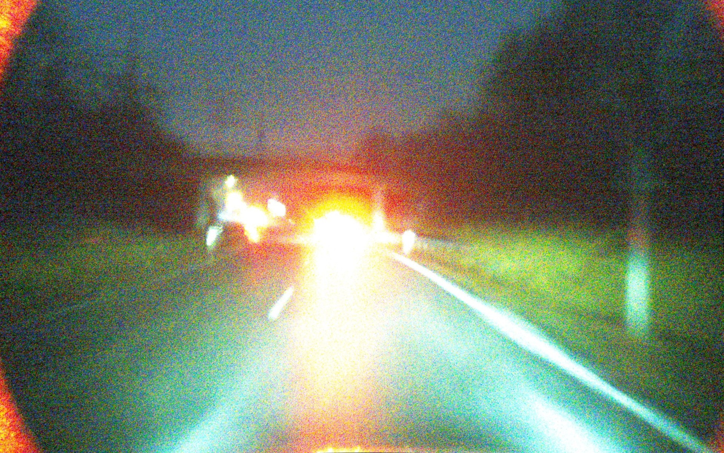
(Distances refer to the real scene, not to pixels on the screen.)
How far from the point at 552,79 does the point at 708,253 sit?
1178cm

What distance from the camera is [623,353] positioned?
745 cm

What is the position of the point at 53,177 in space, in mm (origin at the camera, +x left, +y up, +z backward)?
(12530, 1699, -24292)

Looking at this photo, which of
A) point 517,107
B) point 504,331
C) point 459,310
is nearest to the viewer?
point 504,331

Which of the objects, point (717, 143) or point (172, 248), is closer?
point (717, 143)

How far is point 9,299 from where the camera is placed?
11.3 metres

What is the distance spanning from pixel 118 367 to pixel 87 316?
4.01 metres

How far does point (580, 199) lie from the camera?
21641 mm

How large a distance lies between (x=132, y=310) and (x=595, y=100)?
19656 millimetres

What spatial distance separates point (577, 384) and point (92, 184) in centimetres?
2348

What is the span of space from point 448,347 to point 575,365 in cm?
151

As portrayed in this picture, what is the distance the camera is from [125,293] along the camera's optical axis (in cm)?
1330

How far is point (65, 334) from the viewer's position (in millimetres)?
8465

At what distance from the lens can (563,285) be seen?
50.5ft

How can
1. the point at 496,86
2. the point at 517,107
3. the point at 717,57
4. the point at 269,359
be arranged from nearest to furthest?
the point at 269,359
the point at 717,57
the point at 517,107
the point at 496,86

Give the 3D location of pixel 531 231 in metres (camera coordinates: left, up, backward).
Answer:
(-6.36, -0.32, -23.67)

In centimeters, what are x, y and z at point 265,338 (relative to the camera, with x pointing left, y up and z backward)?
(136, -147, -810)

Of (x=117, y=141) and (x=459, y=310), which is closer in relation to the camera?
(x=459, y=310)

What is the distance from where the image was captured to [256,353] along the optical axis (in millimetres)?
7235

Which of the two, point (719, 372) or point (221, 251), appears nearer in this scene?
point (719, 372)

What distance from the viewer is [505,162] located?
107 feet

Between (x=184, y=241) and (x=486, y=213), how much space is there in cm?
1661

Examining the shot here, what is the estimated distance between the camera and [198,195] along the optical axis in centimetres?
4777
